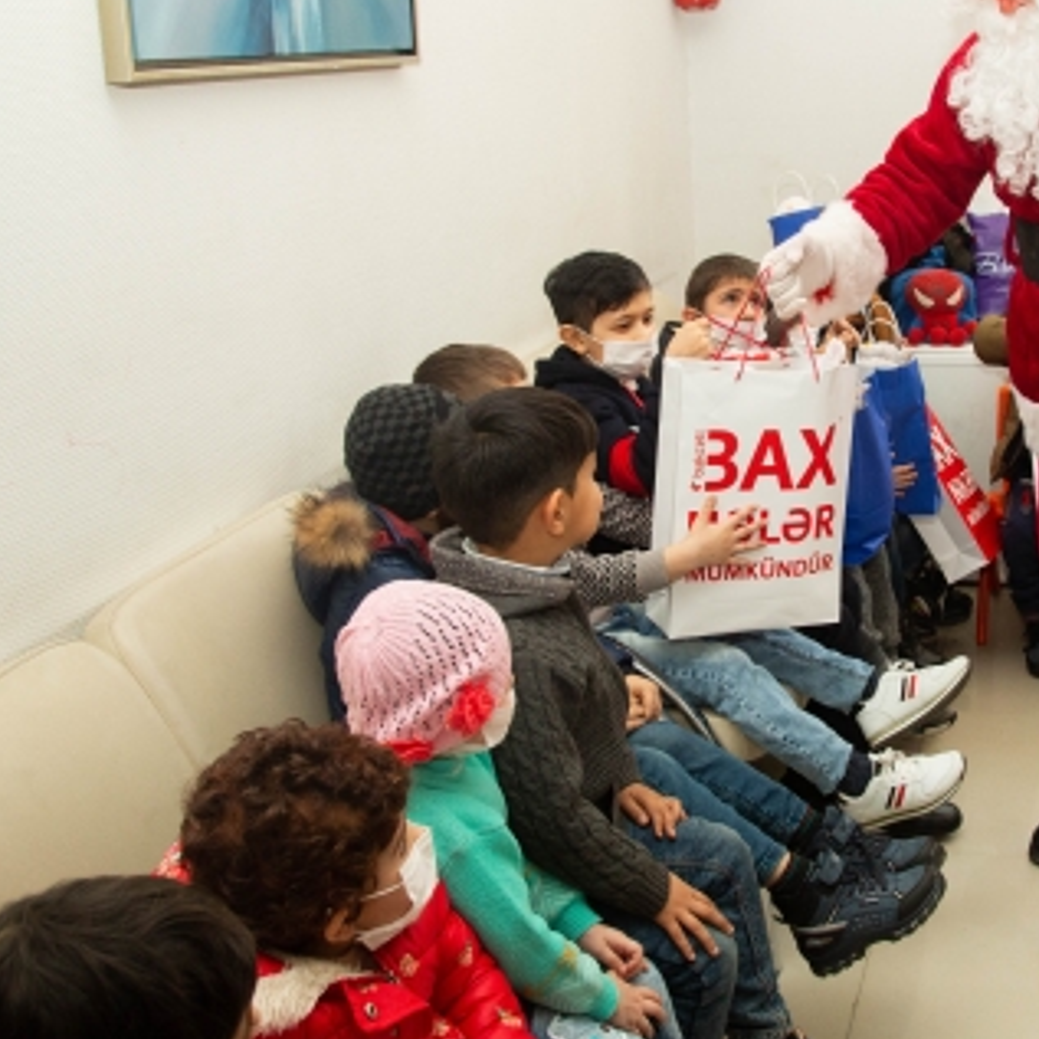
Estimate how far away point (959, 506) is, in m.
3.270
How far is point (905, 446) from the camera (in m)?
3.111
